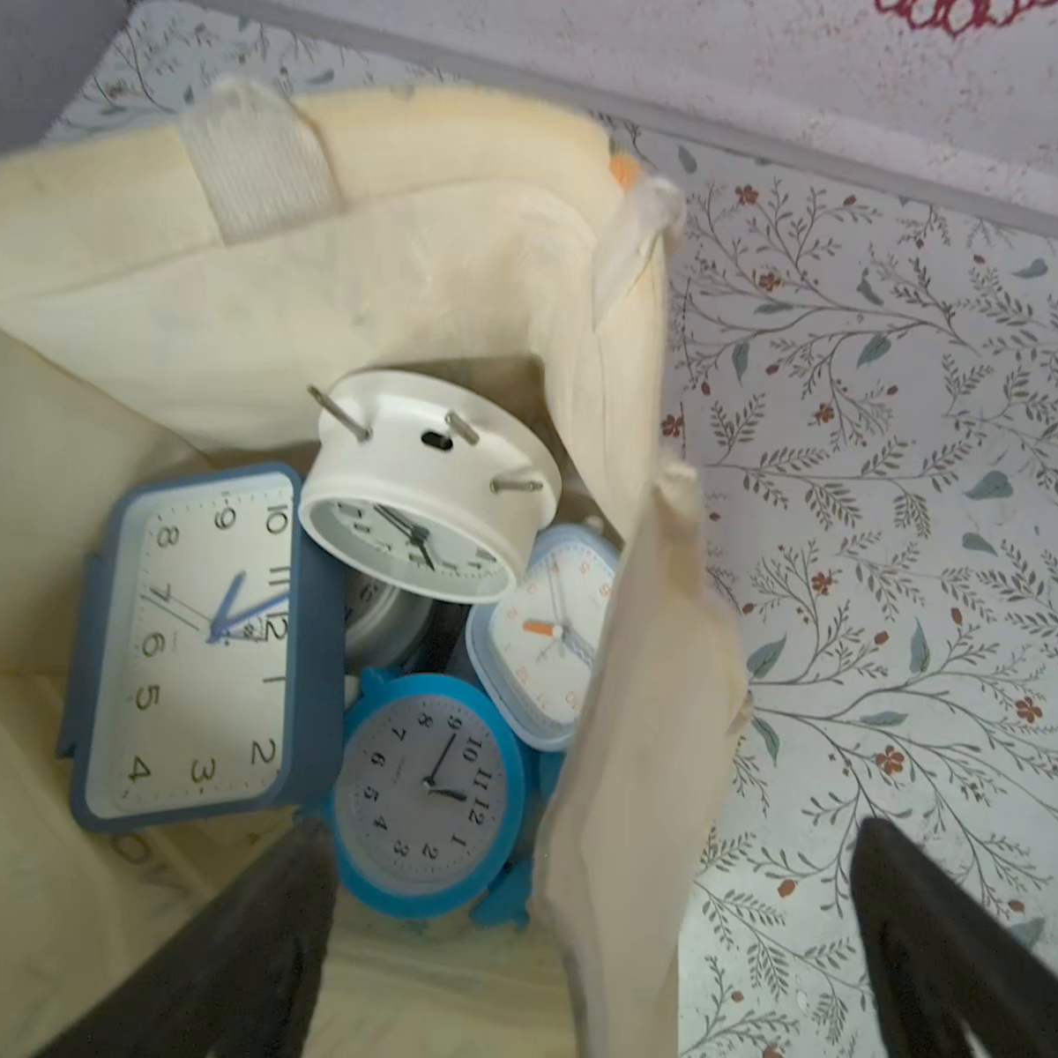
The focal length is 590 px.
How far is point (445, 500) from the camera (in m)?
0.233
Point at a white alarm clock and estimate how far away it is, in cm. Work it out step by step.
Location: (435, 479)
Endpoints: (320, 450), (543, 525)
Span in pixels = √((543 − 320)² + (525 − 450)²) = 235 px
True span ≈ 9.7 cm
Depth = focal length × true span ÷ span in pixels = 590 × 9.7 ÷ 235 = 24.4 cm
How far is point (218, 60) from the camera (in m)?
0.547
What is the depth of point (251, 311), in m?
0.214
